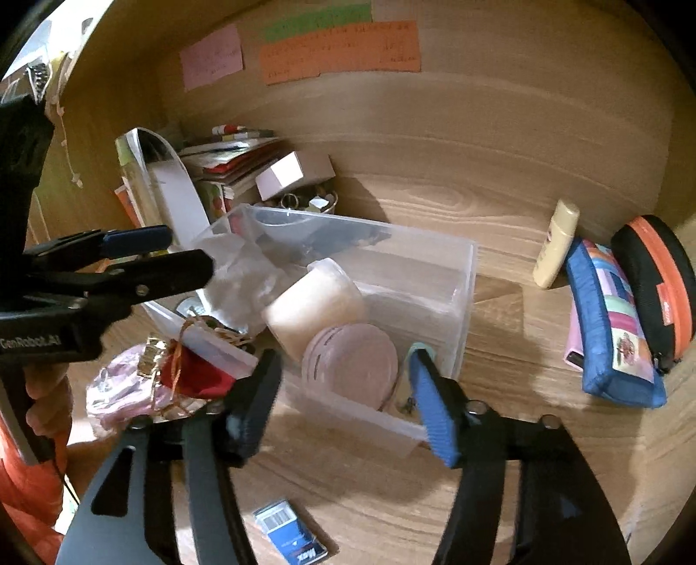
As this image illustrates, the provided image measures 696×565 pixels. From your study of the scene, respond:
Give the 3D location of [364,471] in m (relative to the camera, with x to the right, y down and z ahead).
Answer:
(0.014, 0.121, 0.151)

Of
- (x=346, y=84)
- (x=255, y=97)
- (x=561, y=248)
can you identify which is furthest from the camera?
(x=255, y=97)

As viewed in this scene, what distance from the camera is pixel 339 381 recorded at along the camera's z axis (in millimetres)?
150

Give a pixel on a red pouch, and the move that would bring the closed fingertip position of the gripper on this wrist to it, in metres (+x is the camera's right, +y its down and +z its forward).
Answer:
(196,373), offset (-0.128, 0.035, 0.072)

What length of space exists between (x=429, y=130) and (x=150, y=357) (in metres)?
0.350

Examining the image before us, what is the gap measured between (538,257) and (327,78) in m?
0.321

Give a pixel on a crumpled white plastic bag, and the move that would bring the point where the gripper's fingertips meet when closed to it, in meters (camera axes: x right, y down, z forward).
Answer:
(244, 278), offset (-0.083, -0.047, 0.084)

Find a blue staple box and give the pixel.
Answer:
(292,530)

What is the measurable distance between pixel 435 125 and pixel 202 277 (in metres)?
0.268

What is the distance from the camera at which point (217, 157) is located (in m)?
0.257

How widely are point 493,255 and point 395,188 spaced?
14.8 centimetres

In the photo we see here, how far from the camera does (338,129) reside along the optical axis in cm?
28.6

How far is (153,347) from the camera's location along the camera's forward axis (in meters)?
0.192

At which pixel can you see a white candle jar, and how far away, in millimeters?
[313, 304], 185 millimeters

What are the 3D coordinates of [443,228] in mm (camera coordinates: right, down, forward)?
(126, -78, 315)

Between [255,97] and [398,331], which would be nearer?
[398,331]

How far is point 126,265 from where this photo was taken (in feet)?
0.263

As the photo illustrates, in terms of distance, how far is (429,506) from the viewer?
12.6 cm

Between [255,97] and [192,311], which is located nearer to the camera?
[192,311]

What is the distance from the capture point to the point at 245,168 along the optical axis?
0.935 feet

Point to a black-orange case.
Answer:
[657,282]

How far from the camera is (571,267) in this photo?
7.92 inches

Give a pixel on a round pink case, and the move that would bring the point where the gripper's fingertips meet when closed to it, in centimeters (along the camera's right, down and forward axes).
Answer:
(353, 365), offset (0.5, 0.8, 2.7)
